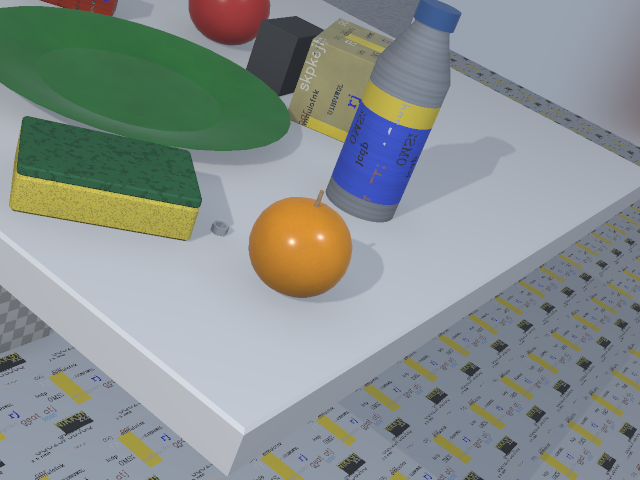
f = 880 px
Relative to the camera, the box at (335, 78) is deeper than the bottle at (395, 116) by 0.140 meters.
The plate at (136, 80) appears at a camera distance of 0.710 meters.
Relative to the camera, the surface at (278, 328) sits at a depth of 0.477 meters.
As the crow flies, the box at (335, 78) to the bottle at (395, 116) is 0.154 meters.
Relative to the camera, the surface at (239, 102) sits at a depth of 0.732 meters.
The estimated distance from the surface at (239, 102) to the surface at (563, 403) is 1.695 meters.
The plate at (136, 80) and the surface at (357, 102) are 0.184 meters apart.
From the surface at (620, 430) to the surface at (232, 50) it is 1.678 meters.
